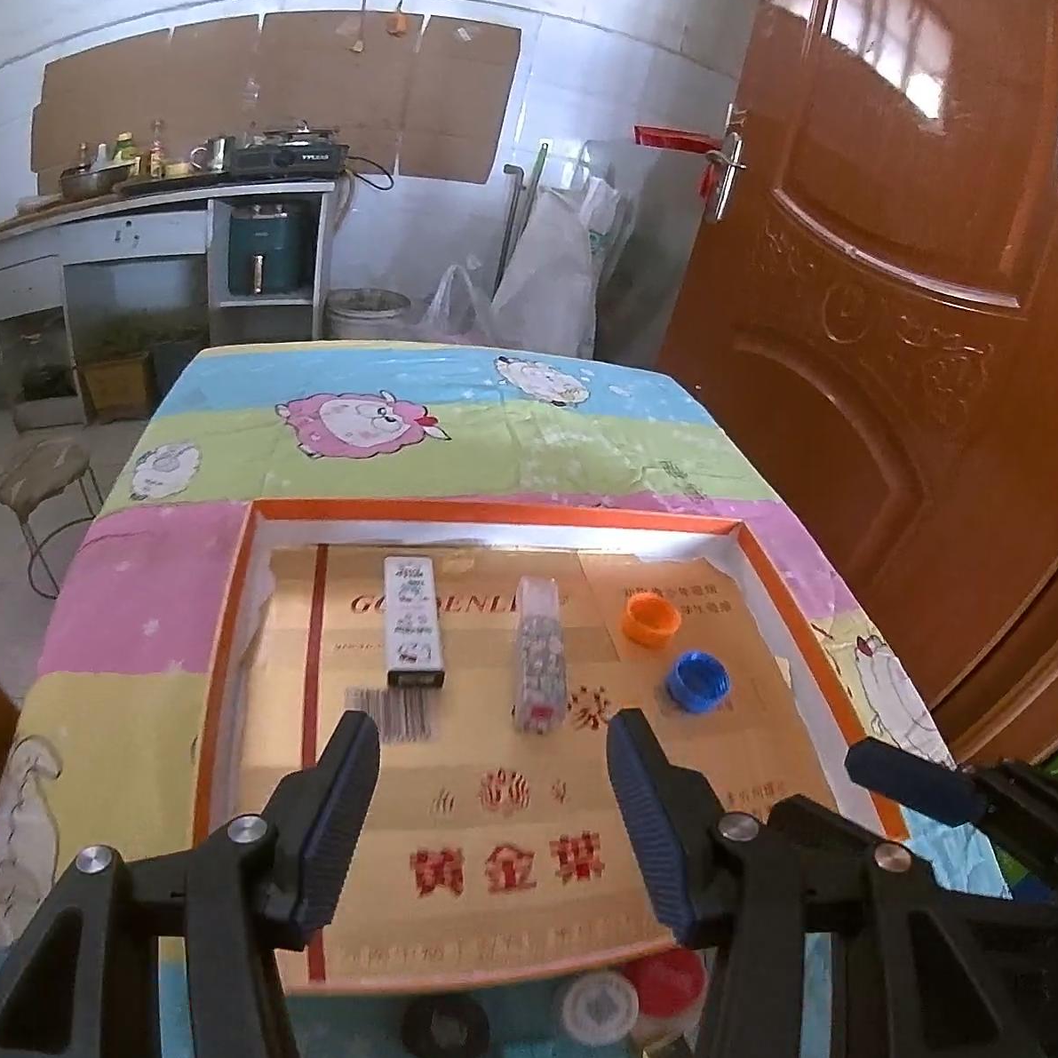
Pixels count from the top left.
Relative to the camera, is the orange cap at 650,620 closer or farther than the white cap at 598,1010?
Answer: Farther
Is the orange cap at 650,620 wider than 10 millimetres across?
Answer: Yes
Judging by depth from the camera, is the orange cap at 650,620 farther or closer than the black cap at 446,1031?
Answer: Farther
